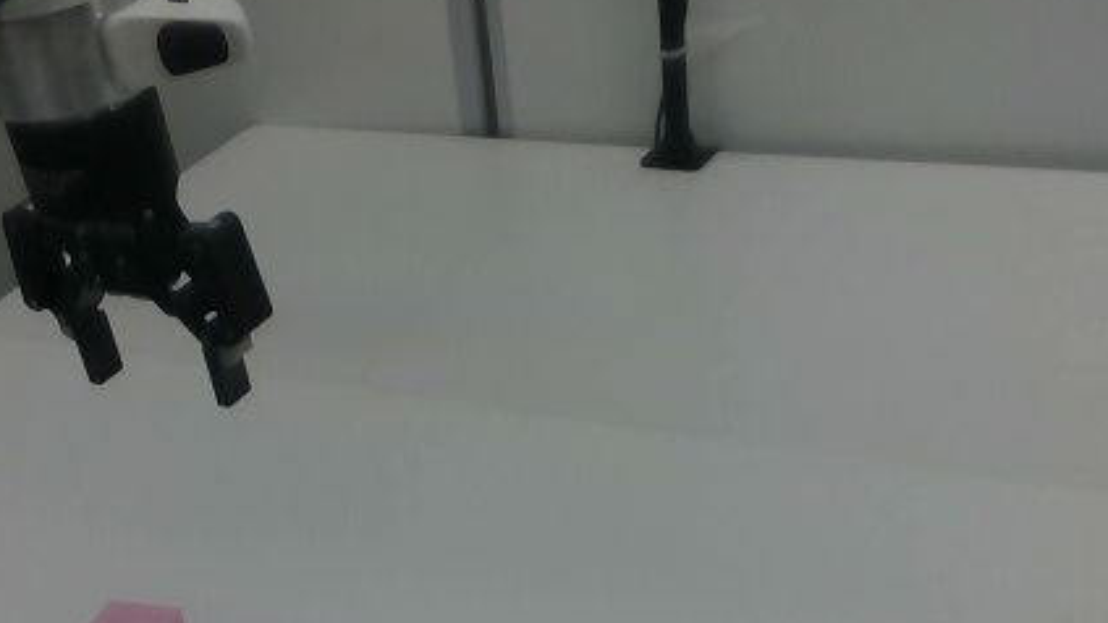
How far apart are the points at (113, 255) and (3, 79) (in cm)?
10.4
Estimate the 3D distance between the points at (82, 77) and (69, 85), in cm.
0.7
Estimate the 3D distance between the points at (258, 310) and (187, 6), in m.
0.150
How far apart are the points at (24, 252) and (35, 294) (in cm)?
2.6
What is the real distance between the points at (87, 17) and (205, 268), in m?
0.129
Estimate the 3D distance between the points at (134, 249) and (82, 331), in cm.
8.3
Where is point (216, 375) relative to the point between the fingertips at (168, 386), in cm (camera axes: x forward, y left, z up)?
-4.2, -3.2, 0.3
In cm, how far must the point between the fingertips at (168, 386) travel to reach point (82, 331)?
5.5
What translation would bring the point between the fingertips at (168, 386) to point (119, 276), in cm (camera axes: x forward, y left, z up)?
-4.8, 1.7, 5.4
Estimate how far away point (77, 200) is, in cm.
76.5
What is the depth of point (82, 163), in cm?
75.5
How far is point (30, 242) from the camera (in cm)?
83.7
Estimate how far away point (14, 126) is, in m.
0.776
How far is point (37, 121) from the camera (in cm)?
75.3
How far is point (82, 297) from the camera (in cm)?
83.8
